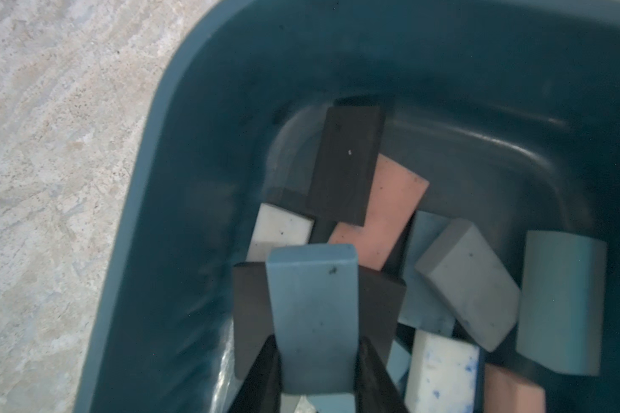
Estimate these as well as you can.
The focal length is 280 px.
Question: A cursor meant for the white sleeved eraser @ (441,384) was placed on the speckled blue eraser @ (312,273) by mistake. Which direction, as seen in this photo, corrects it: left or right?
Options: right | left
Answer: right

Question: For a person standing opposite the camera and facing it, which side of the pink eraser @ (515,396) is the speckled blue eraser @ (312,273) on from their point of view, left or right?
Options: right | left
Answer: right

